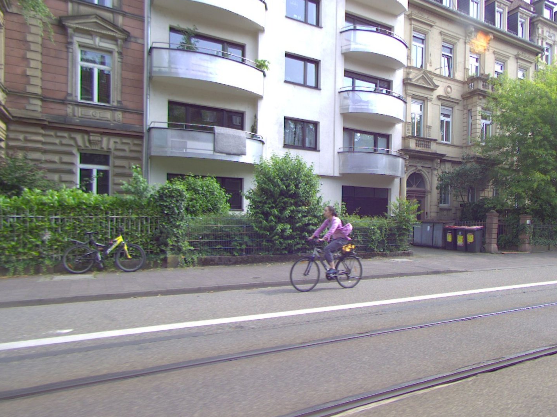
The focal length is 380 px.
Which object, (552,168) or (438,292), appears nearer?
(438,292)

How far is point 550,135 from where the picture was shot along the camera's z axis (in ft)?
54.4

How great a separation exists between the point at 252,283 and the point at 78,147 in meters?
10.2

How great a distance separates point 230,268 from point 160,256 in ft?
6.04

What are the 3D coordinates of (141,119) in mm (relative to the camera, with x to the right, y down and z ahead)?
(-5231, -3302, 15627)

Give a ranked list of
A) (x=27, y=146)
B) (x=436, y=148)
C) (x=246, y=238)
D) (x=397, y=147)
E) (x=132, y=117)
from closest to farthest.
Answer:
(x=246, y=238), (x=27, y=146), (x=132, y=117), (x=397, y=147), (x=436, y=148)

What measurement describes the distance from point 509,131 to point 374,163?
255 inches

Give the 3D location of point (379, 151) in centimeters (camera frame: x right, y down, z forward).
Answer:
(504, -277, 1881)

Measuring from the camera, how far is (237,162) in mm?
17189

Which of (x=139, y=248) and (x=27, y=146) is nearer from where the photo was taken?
(x=139, y=248)

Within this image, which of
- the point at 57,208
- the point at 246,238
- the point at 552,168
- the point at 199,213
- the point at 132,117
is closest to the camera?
the point at 57,208

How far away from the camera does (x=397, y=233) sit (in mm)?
13852

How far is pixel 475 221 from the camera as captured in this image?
19096 mm

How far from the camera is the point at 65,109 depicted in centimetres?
1473

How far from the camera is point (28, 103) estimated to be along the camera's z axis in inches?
556

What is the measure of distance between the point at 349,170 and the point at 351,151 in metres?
1.30

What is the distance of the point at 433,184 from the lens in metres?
21.9

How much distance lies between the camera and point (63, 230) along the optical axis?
9.46 m

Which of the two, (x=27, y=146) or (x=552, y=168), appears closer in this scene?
(x=27, y=146)

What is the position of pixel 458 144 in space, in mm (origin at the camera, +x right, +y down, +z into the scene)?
(11334, -3894, 23205)

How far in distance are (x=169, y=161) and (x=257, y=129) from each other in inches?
155

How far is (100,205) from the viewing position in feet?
32.2

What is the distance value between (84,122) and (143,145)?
6.74 feet
